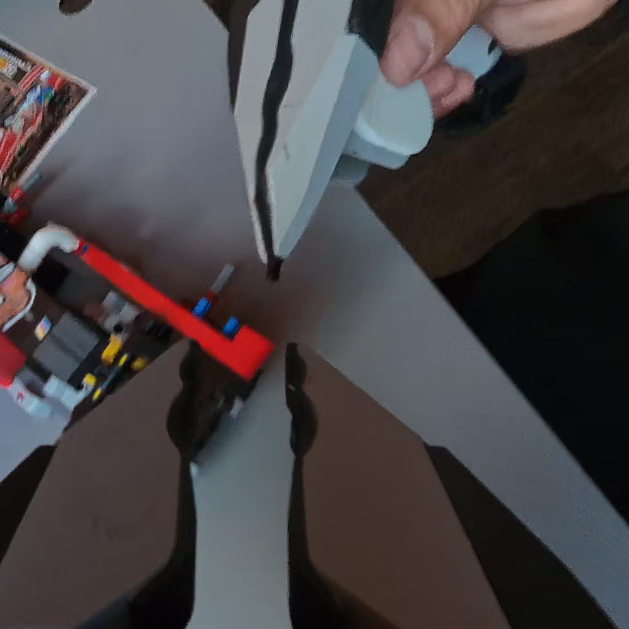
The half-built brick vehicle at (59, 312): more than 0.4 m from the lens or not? no
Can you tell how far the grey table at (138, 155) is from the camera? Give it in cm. 30.3
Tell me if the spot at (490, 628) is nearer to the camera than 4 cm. no
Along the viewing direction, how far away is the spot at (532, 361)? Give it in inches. 12.0
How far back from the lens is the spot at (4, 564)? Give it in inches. 2.4
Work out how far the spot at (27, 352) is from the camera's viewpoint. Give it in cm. 18.1
